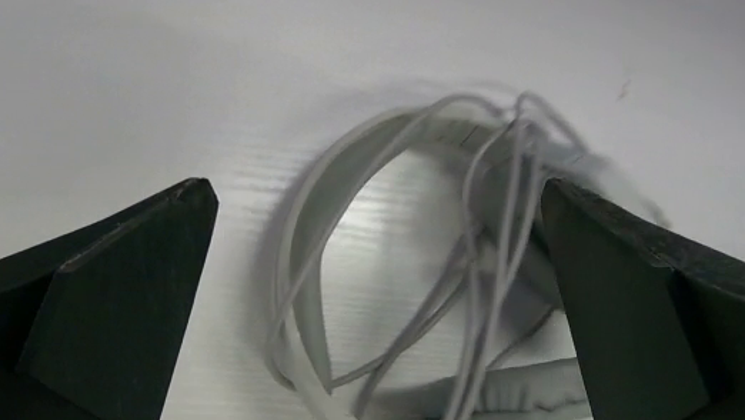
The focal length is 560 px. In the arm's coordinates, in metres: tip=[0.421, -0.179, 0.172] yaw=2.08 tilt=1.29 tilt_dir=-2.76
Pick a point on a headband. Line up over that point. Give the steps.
Headband: at (311, 247)
Where the gripper would land: (266, 264)
Offset right in the picture ≈ 0.021 m
Offset up in the picture ≈ 0.008 m
Picture right, in the arm's axes = (cos(yaw), sin(yaw)) = (cos(2.08), sin(2.08)) = (-0.487, 0.873)
Picture up, in the arm's axes = (-sin(yaw), cos(yaw)) = (-0.873, -0.487)
Move = offset right × picture right + offset up × picture up = 0.021 × (-0.487, 0.873) + 0.008 × (-0.873, -0.487) = (-0.017, 0.014) m
Goal = tip + move = (0.421, -0.179) + (-0.017, 0.014) = (0.404, -0.165) m
Length of the move = √((-0.017)² + 0.014²) = 0.022 m
Lined up before moving (within 0.02 m)? 0.022 ≥ 0.02, so no
